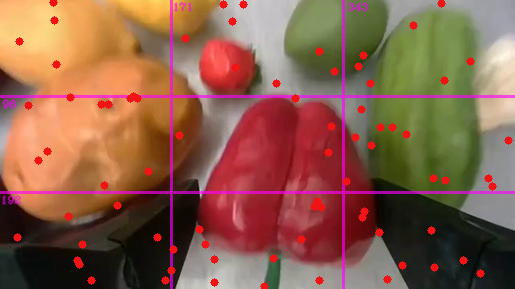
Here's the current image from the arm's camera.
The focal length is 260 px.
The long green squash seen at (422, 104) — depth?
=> 11 centimetres
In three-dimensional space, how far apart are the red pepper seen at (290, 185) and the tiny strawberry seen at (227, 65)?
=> 8 centimetres
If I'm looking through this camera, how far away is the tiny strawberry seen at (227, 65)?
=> 13 centimetres
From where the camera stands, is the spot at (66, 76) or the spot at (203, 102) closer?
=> the spot at (66, 76)
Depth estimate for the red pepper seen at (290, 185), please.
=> 9 centimetres
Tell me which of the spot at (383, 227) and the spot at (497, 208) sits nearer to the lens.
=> the spot at (383, 227)
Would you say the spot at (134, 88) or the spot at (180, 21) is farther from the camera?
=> the spot at (180, 21)
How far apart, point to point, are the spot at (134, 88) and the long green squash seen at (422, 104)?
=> 12 centimetres
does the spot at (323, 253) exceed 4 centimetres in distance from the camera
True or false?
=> true
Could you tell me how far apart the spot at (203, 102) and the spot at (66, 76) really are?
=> 7 centimetres
